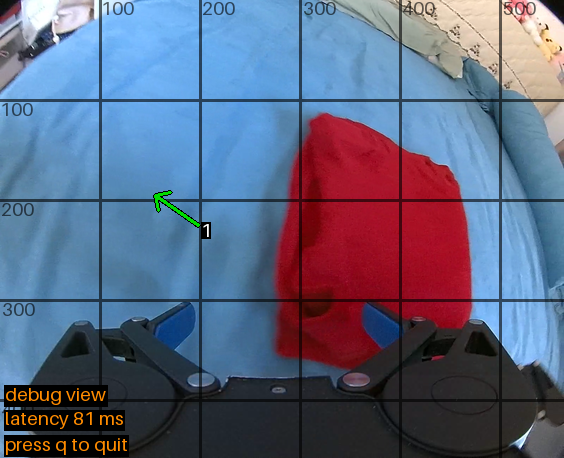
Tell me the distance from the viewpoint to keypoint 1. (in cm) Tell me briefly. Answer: Depth: 18.0cm.
